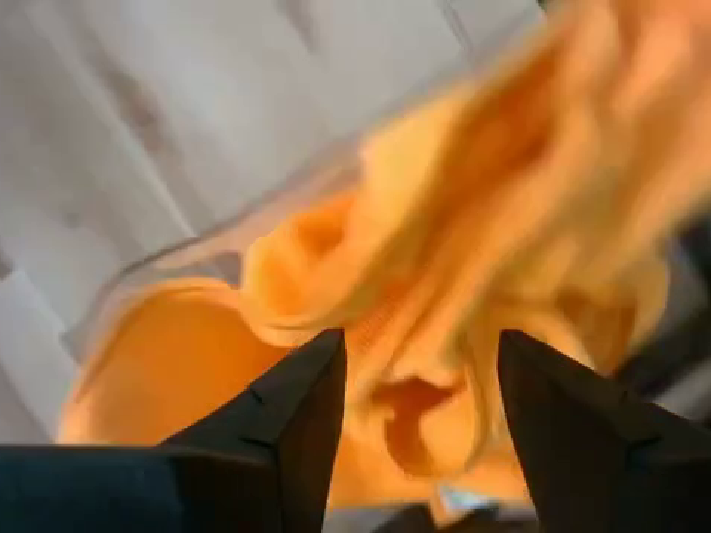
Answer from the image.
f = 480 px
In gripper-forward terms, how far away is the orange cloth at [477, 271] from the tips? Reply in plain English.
The approach depth from the fingertips to the orange cloth at [477, 271] is about 5 cm.
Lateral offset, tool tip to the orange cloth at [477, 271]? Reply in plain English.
With respect to the gripper tips, the lateral displacement of the orange cloth at [477, 271] is 2 cm to the right.
